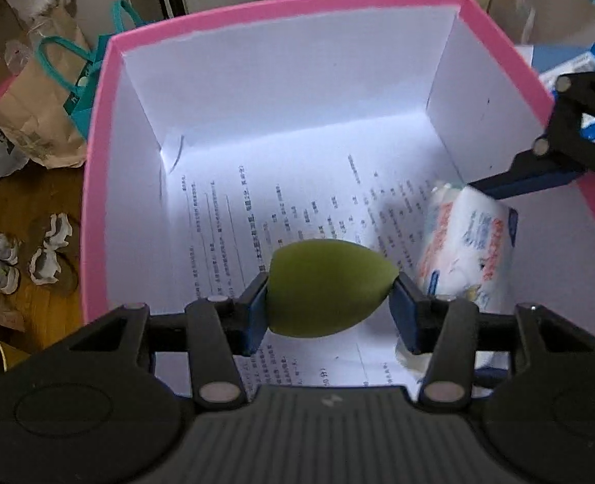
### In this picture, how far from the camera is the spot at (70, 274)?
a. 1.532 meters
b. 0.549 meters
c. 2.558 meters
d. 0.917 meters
d

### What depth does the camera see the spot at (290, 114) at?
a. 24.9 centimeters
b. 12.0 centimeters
a

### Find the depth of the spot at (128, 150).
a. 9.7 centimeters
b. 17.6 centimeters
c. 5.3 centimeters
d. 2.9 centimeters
b

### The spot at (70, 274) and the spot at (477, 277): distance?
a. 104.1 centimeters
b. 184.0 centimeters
a

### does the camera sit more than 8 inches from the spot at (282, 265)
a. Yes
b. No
b

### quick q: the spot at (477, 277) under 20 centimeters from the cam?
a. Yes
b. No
a

